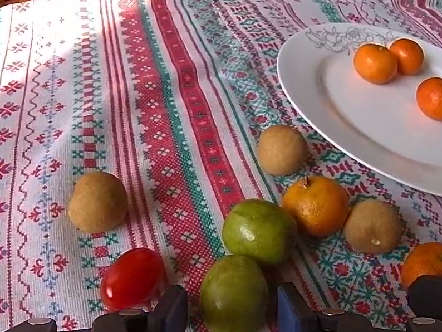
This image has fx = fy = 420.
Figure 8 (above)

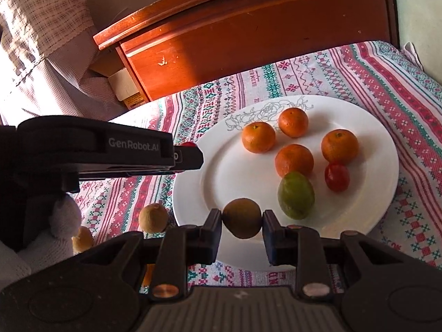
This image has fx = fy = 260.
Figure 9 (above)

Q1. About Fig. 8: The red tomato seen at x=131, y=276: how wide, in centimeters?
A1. roughly 2.0 cm

